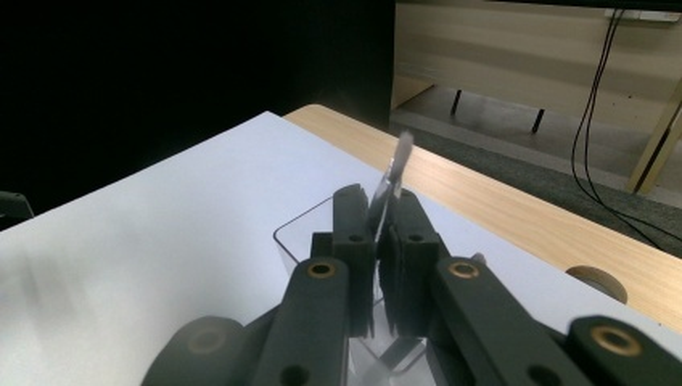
* **larger camera distance the spot at (568, 312) or the spot at (272, 171):** spot at (272, 171)
* **the spot at (550, 324)-the spot at (523, 18) closer to camera:** spot at (550, 324)
* **greater camera distance (the spot at (563, 169), the spot at (147, 123)):** spot at (563, 169)
